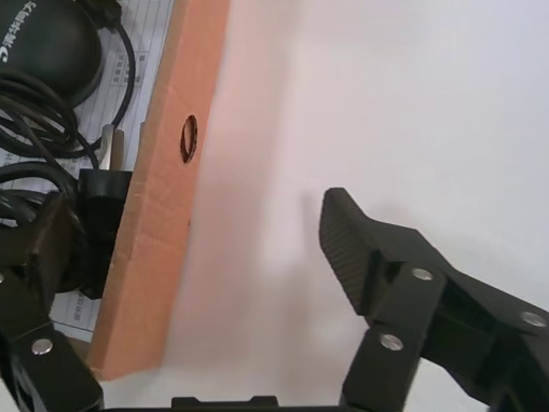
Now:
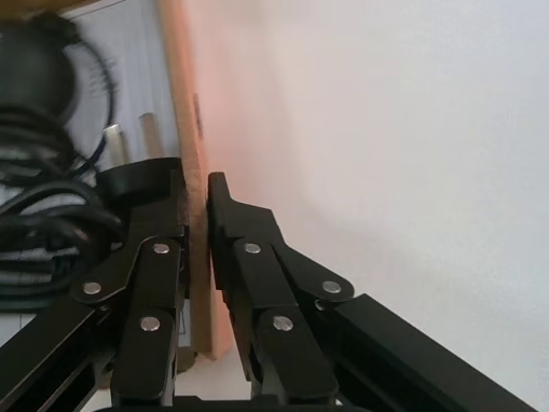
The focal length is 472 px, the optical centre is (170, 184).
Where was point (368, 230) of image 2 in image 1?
hidden
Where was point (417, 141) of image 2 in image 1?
[406, 176]
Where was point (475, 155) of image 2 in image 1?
[462, 190]
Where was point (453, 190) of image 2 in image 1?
[441, 224]
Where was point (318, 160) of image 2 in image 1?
[310, 194]
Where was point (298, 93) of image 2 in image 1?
[289, 128]
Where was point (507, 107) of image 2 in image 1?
[492, 143]
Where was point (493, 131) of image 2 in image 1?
[479, 166]
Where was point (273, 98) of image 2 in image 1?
[265, 133]
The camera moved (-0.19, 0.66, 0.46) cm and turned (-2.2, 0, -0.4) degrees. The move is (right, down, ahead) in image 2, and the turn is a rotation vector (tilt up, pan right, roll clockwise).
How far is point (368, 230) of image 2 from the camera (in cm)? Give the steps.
Same point in image 1: hidden, so can't triangulate
Depth: about 17.4 cm
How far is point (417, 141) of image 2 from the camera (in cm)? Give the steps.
Same point in image 1: (406, 176)
Lens distortion: small
With the camera's turn undone = (406, 176) rotated by (2.2, 0, 0.4) degrees = (406, 160)
Shift in y = 160 - 141 = 19 px
Pixels from centre = 160 - 184 = -24 px
Depth = (focal length * move down - pixels from centre * move ahead) / shift = (472 * 0.66 - (-24) * 0.46) / 19 = (311.52 - (-11.04)) / 19 = 322.56 / 19 = 17.0 cm
